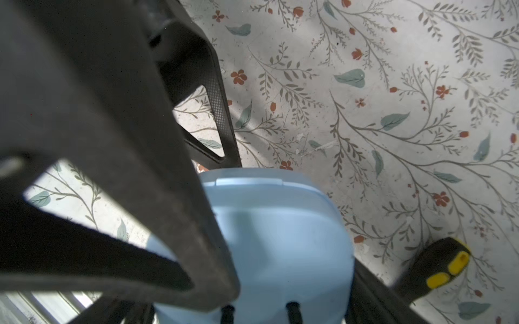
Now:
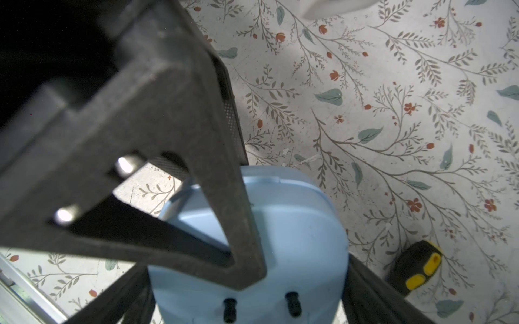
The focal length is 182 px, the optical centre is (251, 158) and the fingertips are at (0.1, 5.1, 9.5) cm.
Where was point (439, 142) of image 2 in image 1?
[475, 130]
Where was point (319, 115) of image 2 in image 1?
[338, 98]
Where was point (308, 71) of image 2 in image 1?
[327, 49]
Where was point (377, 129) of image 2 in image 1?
[403, 114]
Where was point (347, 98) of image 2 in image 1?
[371, 79]
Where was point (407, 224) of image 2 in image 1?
[431, 219]
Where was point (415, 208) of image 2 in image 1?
[441, 202]
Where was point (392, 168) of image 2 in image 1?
[418, 157]
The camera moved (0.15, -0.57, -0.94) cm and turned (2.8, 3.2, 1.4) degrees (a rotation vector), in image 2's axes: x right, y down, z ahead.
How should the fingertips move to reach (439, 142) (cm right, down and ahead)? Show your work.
Same point in image 1: (475, 130)
Lens distortion: small
With the camera's turn undone = (475, 130) rotated by (-2.8, -3.2, -1.4) degrees = (449, 136)
Disparity in x = 449 - 439 = 10 px
Pixels from centre = 449 - 251 = 198 px
Depth = (focal length * move right - pixels from centre * move ahead) / disparity = (182 * 0.15 - 198 * (-0.94)) / 10 = (27.3 - (-186.12)) / 10 = 213.42 / 10 = 21.3 cm
Right of the camera = (x - centre x) * depth / focal length = (439 - 251) * 21.3 / 182 = 22.0 cm
Down from the camera = (y - centre y) * depth / focal length = (142 - 158) * 21.3 / 182 = -1.9 cm
Offset = (right, down, depth) - fingertips = (22.0, -1.9, 21.3) - (0.1, 5.1, 9.5) = (21.9, -7.0, 11.8) cm
Is that point where the fingertips would close? no
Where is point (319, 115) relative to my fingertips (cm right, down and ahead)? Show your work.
Same point in image 1: (338, 98)
Lens distortion: small
With the camera's turn undone = (338, 98) rotated by (-2.8, -3.2, -1.4) degrees = (323, 107)
Disparity in y = 107 - 115 = -8 px, too small to triangulate
Depth ~ 21.6 cm
Right of the camera ~ 8.1 cm
Down from the camera ~ -4.8 cm
Offset = (right, down, depth) - fingertips = (8.1, -4.8, 21.6) - (0.1, 5.1, 9.5) = (8.0, -9.9, 12.1) cm
Is that point where the fingertips would close? no
